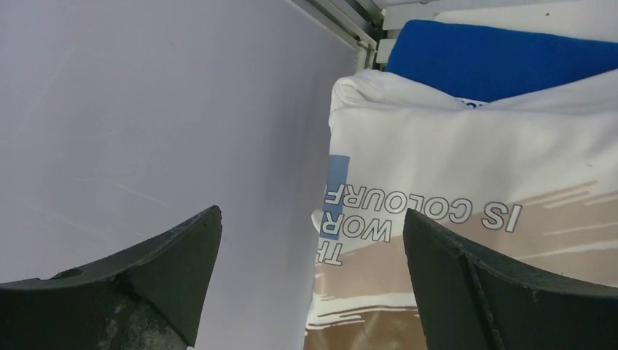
<question>The point at x=367, y=290 is less than 10 centimetres from camera, true? Return a boolean.</question>
<answer>False</answer>
<question>The point at x=198, y=296 is less than 6.2 centimetres from camera, true? Return a boolean.</question>
<answer>False</answer>
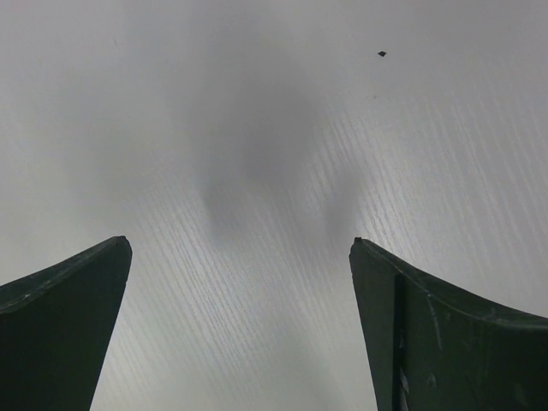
<question>The point at x=45, y=211 is less than 40 centimetres from camera, true? Return a boolean.</question>
<answer>True</answer>
<question>The point at x=422, y=299 is less than 20 centimetres from camera, true? Return a boolean.</question>
<answer>True</answer>
